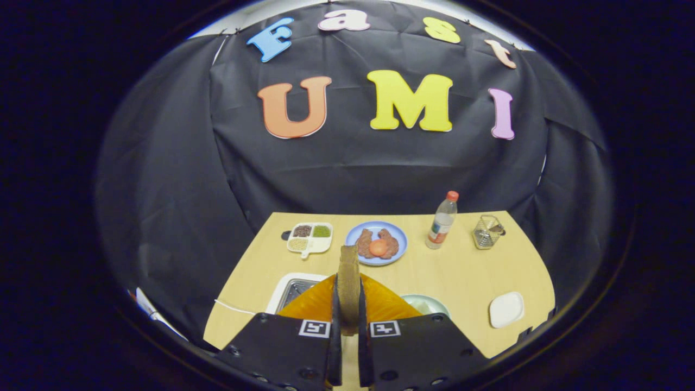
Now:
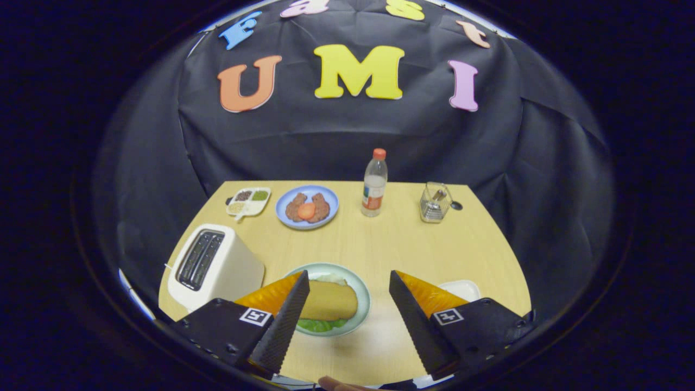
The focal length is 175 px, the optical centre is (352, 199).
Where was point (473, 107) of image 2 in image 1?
[511, 136]
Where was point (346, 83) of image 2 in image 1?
[401, 114]
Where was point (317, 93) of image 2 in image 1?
[373, 124]
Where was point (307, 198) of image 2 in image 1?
[373, 234]
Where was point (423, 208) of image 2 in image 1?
[477, 237]
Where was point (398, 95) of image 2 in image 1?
[449, 128]
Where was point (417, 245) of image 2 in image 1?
[476, 271]
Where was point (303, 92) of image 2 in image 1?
[357, 120]
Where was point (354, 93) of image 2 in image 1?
[409, 125]
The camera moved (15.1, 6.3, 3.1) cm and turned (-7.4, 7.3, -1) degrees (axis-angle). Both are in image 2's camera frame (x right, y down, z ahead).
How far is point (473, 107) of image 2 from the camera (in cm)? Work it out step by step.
Same point in image 1: (511, 136)
Lens distortion: too large to triangulate
Estimated depth: about 54.8 cm
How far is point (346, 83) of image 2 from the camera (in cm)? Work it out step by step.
Same point in image 1: (401, 114)
Lens distortion: too large to triangulate
Estimated depth: about 54.3 cm
